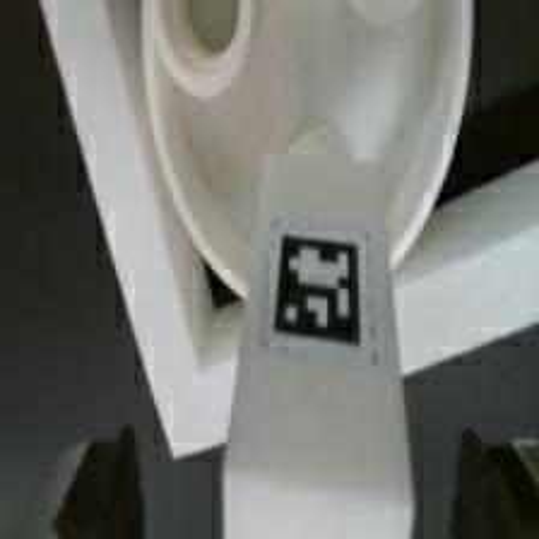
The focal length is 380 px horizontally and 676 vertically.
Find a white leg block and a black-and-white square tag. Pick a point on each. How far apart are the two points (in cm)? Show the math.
White leg block: pixel (314, 386), depth ≈ 8.1 cm
Black-and-white square tag: pixel (314, 289), depth ≈ 9.3 cm
Gap in the image plane ≈ 1.1 cm
Depth gap = 9.3 - 8.1 = 1.2 cm
Total distance = √(gap in the image plane² + depth gap²) = √(1.1² + 1.2²) = 1.6 cm
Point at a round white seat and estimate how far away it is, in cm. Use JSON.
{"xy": [386, 121], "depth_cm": 14.0}
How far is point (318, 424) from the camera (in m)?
0.076
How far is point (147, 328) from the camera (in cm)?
14.6
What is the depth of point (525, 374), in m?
0.173
